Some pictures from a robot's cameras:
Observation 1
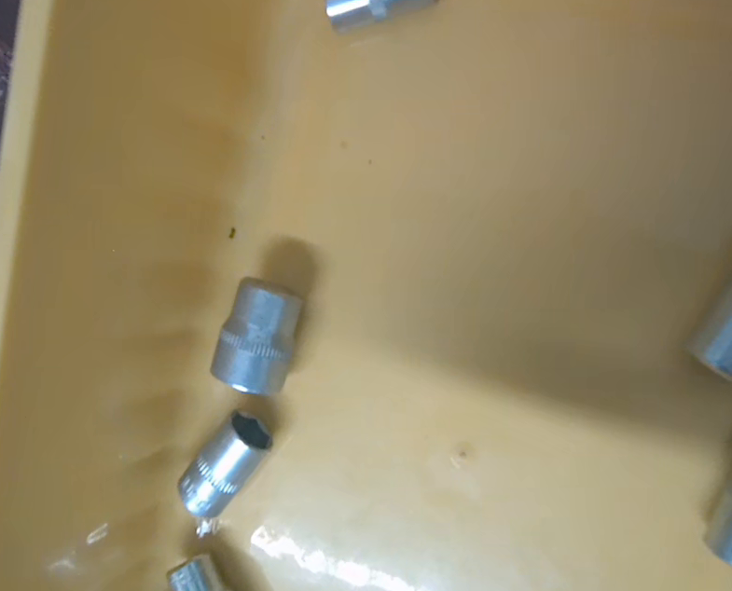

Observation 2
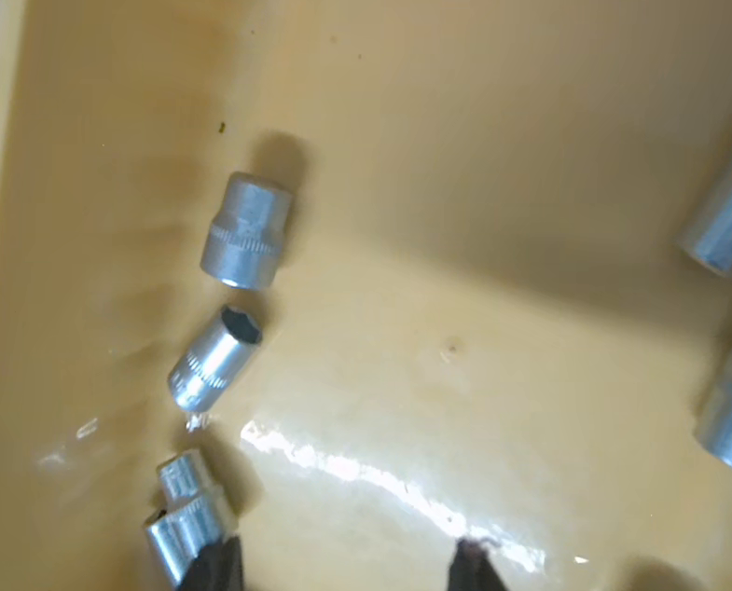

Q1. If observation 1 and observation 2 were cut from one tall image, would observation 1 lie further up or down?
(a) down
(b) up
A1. b

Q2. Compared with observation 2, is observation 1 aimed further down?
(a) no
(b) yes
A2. a

